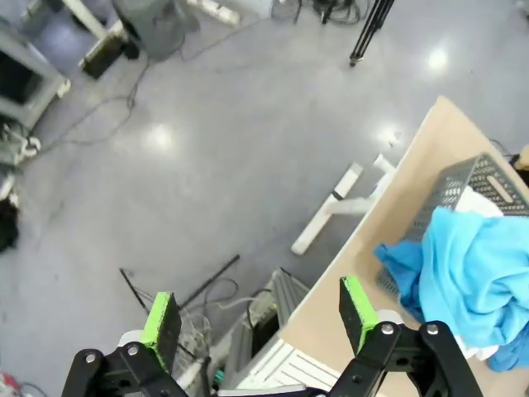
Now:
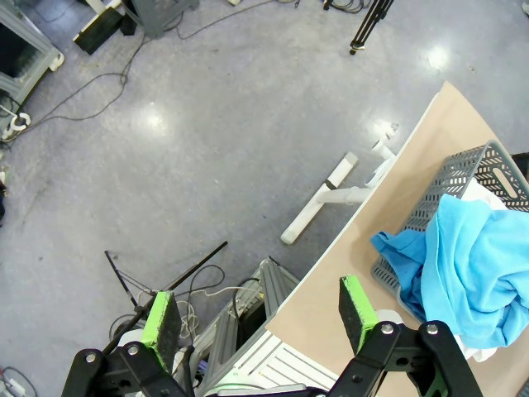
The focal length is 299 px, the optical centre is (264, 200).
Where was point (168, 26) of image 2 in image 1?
[171, 48]
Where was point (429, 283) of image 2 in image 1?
[426, 289]
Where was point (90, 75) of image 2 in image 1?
[97, 100]
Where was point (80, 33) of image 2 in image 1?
[85, 58]
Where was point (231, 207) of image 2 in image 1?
[242, 222]
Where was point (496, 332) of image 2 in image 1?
[495, 332]
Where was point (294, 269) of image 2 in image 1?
[305, 278]
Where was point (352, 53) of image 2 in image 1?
[352, 65]
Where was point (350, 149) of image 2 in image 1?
[354, 160]
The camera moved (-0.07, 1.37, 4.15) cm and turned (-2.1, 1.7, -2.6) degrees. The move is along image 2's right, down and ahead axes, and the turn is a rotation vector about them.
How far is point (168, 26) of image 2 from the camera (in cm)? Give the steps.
In image 1: (171, 48)
Lens distortion: too large to triangulate
Depth ≈ 131.8 cm
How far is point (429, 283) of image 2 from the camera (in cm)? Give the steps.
In image 1: (426, 289)
Lens distortion: too large to triangulate
Depth ≈ 32.7 cm
